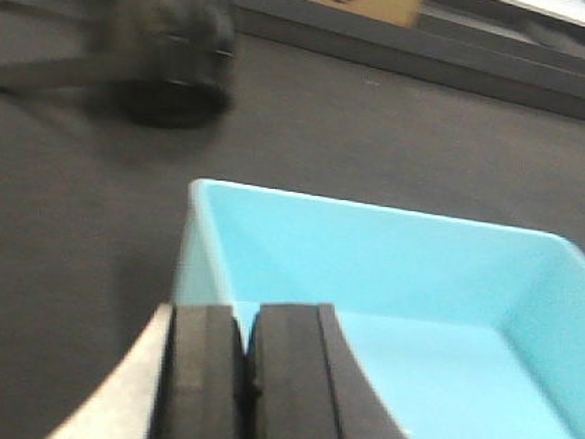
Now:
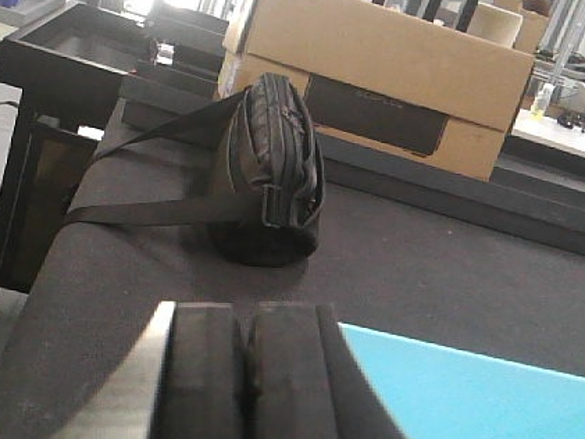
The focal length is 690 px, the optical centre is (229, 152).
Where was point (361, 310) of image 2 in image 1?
[283, 170]
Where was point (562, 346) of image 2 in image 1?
[479, 192]
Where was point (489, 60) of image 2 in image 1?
out of view
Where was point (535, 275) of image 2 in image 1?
[454, 122]
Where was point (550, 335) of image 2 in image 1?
[469, 181]
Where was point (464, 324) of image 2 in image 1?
[385, 176]
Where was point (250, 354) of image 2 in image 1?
on the gripper
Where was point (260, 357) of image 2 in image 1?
on the gripper
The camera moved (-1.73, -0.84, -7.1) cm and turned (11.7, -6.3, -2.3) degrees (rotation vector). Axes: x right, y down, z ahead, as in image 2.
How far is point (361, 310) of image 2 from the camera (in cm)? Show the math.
Match in image 1: (283, 170)
Lens distortion: small
With the camera's turn undone = (283, 170) rotated by (-11.7, 6.3, 2.3) degrees = (359, 319)
Shift in y = 319 - 310 = 9 px, too small to triangulate
Estimated depth ~ 74.4 cm
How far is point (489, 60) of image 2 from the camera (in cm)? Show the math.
Match in image 1: out of view, so can't triangulate
Estimated depth ~ 117.7 cm
